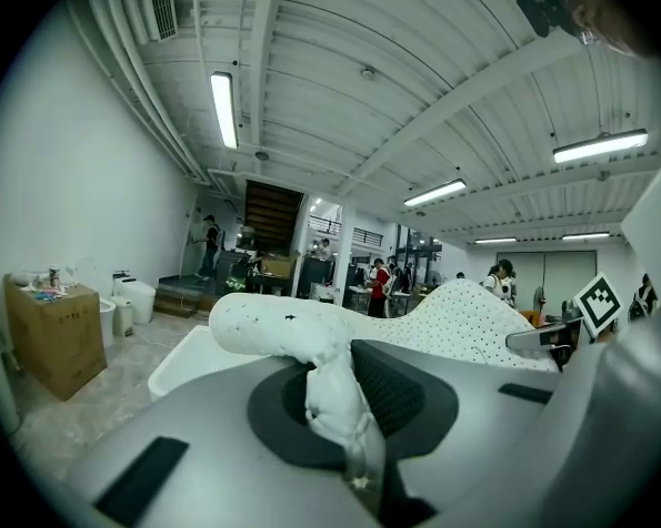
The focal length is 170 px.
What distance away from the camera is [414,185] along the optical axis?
266.6 cm

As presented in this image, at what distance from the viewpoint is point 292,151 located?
93.35 inches

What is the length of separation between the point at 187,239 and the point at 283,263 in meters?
2.530

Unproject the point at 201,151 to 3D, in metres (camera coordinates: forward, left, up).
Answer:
(2.350, 2.392, 2.049)

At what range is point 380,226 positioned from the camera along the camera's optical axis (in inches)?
196.41

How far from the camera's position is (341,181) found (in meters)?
3.124

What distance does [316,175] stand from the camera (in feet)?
9.990

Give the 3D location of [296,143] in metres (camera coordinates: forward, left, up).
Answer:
(2.178, 0.533, 1.787)

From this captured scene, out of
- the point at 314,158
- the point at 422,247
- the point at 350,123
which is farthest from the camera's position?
the point at 422,247

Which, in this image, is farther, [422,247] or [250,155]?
[422,247]

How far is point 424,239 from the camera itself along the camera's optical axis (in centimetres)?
484.8

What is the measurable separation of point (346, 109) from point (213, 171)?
2.527 m

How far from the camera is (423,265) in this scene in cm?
483.3

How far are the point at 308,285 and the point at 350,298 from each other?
110.6 centimetres

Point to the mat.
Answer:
[279, 322]

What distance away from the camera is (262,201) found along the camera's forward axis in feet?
12.128

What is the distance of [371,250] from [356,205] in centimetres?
165.6

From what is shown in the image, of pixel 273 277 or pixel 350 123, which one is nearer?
pixel 350 123
